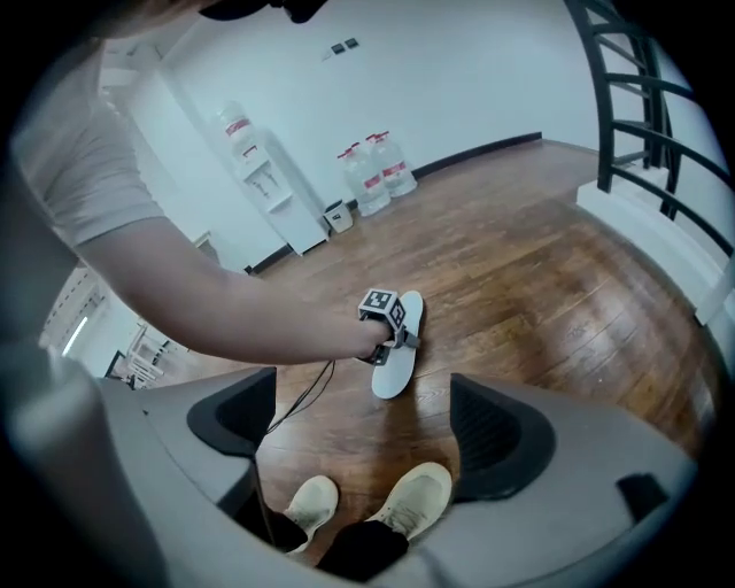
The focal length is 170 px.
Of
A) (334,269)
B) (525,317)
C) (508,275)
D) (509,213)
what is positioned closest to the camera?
(525,317)

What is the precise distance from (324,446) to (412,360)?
365 mm

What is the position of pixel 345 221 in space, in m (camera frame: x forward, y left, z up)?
(1.368, 0.170, 0.565)

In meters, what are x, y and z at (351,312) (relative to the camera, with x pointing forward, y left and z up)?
(0.708, 0.057, -0.097)

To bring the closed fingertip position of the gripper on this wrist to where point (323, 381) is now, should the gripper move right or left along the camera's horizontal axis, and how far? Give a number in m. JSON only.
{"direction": "left", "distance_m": 0.139}

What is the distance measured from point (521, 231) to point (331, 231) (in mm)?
1416

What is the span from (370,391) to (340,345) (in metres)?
0.27

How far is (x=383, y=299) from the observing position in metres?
0.38

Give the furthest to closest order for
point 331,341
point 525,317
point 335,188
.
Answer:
1. point 335,188
2. point 525,317
3. point 331,341

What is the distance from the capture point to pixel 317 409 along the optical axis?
48.4 centimetres

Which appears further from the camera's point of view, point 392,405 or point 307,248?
point 307,248

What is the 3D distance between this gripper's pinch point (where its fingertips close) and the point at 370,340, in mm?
235

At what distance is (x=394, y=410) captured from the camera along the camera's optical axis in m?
0.39

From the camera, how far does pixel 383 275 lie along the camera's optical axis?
2.554ft

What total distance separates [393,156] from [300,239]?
1.05 metres

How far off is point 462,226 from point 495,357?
62.9 centimetres

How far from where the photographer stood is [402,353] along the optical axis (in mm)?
488

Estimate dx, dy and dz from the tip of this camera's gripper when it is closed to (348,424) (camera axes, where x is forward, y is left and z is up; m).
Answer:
(0.308, 0.041, -0.328)

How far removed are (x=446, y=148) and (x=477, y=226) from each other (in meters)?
1.36

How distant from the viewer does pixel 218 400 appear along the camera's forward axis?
44 millimetres

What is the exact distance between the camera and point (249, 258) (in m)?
1.74

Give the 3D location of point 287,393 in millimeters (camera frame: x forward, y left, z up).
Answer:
(576, 301, -401)

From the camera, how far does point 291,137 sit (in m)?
1.22

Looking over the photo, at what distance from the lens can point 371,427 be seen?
385 mm

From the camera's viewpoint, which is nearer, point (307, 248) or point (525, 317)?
point (525, 317)

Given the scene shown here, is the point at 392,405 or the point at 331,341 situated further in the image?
the point at 392,405

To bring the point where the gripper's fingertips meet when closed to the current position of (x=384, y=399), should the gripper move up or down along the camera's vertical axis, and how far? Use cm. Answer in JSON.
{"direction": "down", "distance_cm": 24.7}
